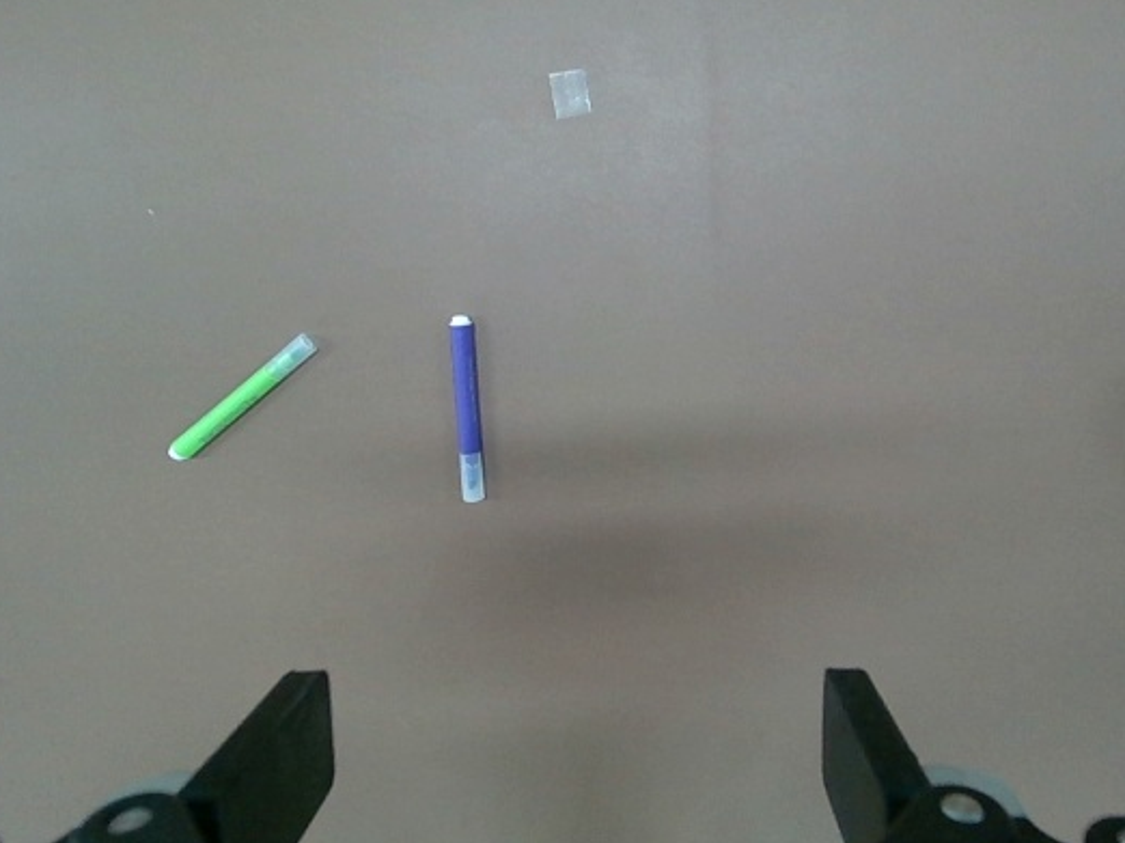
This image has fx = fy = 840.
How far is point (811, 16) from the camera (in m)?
0.545
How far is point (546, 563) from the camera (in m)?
0.611
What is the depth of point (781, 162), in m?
0.561
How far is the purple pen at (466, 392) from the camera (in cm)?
60.4
